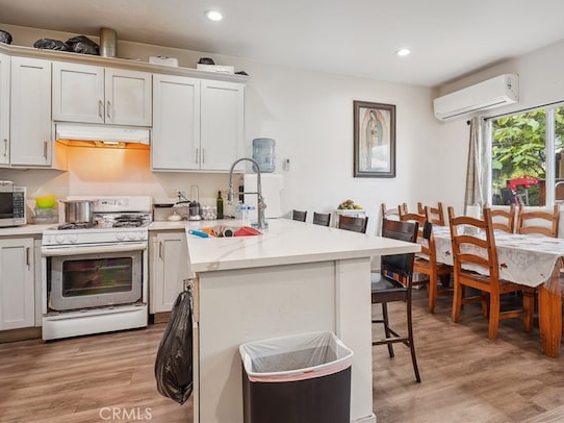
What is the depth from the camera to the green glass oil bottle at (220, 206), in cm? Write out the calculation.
Opposite edges: (219, 190), (219, 219)
Real size across the view ≈ 31.6 cm
Size in the image = 219 - 190 = 29 px
Focal length ≈ 320 px
Depth = focal length · real size / size in the image = 320 · 31.6 / 29 = 348.7 cm
